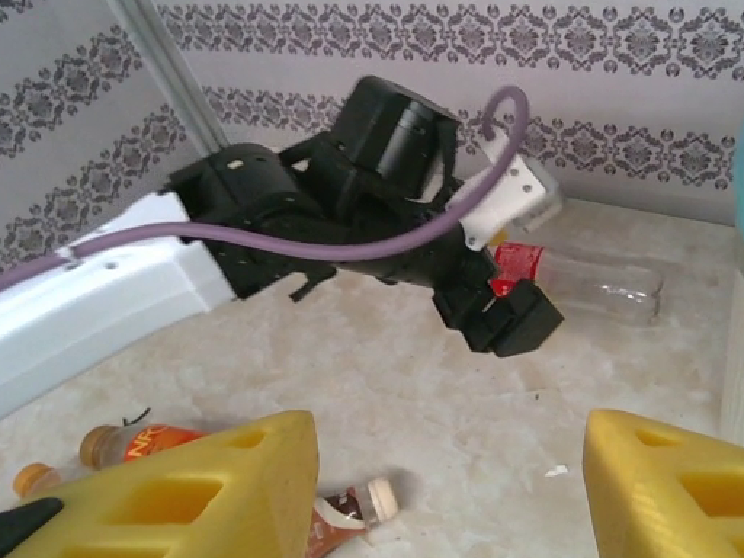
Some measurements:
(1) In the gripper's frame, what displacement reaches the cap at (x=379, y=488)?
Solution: Left by 2.1 inches, down by 12.7 inches, forward by 10.0 inches
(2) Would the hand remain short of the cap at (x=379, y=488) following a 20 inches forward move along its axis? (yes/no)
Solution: No
